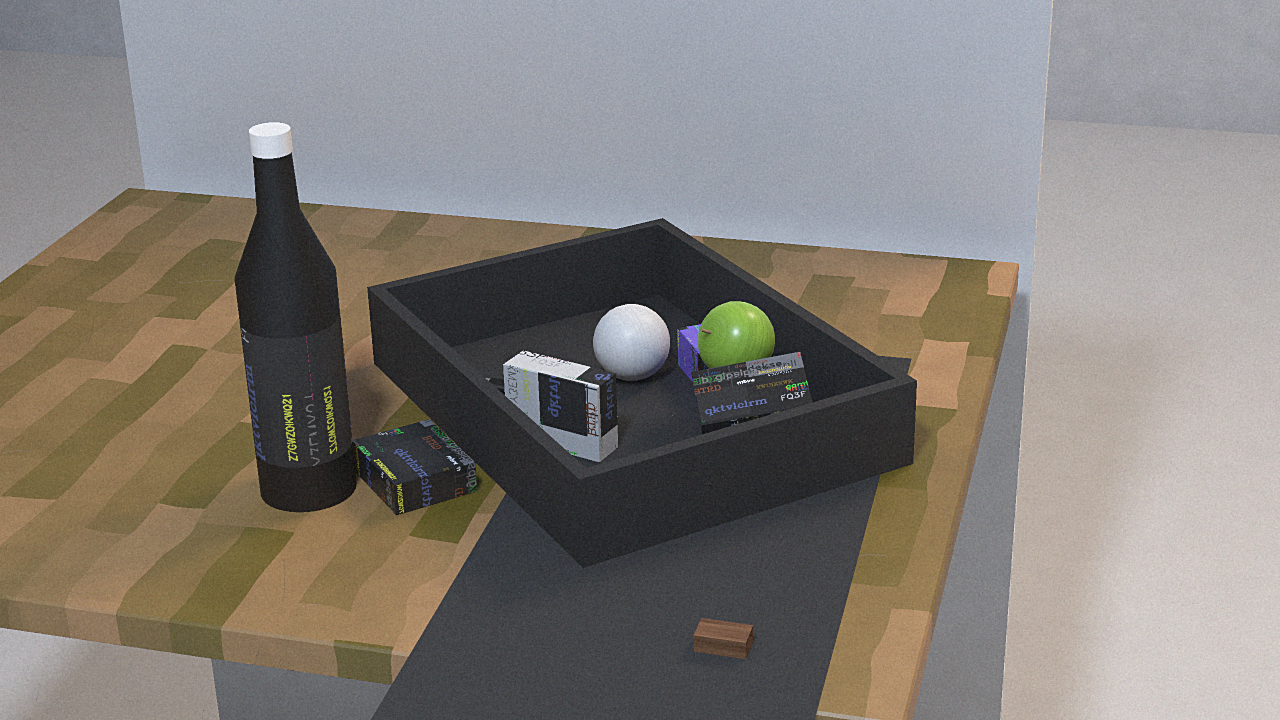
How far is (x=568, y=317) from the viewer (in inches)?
72.96

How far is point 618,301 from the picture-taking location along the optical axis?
187.5 cm

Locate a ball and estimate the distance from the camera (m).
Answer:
[631,342], 1.693 m

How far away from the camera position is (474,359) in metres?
1.78

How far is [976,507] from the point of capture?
84.56 inches

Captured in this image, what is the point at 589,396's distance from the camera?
158.1 cm

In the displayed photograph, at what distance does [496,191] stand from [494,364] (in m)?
0.41

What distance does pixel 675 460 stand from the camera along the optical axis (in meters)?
1.47

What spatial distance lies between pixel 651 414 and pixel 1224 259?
2.51m

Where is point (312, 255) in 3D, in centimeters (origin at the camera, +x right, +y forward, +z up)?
(-24.3, 147.8, 7.8)

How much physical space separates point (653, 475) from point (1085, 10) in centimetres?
333.4

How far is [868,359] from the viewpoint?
159.9 centimetres

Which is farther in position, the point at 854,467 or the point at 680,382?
the point at 680,382

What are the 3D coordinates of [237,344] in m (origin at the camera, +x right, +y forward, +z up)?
(-0.369, 1.824, 0.014)

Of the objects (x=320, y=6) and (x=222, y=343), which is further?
(x=320, y=6)

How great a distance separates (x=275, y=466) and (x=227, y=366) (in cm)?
27.4

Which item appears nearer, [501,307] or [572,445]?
[572,445]

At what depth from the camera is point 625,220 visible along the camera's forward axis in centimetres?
210.9
